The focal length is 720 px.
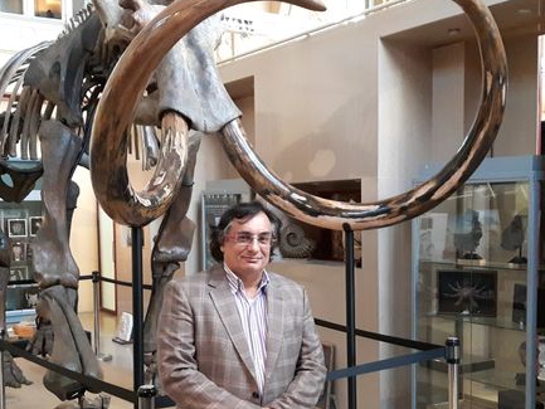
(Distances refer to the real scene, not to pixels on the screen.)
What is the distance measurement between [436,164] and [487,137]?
211 cm

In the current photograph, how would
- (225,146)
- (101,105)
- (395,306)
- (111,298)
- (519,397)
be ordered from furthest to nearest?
(111,298)
(395,306)
(519,397)
(225,146)
(101,105)

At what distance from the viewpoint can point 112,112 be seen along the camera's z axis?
6.89 ft

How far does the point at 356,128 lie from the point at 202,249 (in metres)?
2.72

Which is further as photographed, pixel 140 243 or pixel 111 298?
pixel 111 298

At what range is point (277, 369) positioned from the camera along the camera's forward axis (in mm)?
2136

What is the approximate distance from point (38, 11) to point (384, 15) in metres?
7.16

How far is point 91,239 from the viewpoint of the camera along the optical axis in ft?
36.9

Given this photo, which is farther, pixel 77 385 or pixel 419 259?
pixel 419 259

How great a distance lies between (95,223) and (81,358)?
8.10 meters

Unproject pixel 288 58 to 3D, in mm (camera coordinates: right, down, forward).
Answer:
(135, -1196, 5971)

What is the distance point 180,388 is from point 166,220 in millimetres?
1724

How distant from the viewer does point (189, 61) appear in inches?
117

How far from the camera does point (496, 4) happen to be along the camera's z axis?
4.30 m

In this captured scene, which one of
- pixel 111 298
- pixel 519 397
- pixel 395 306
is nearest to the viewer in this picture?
pixel 519 397

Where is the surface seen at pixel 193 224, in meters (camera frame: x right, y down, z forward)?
(-0.42, 0.11, 3.77)

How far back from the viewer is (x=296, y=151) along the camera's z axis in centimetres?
587

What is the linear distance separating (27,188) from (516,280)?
144 inches

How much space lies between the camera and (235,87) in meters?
7.04

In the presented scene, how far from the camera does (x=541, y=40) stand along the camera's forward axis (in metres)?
4.90

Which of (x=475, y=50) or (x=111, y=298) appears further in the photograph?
(x=111, y=298)

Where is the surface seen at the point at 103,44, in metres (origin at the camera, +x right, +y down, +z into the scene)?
(-0.85, -0.80, 3.66)

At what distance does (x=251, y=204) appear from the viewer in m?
2.19
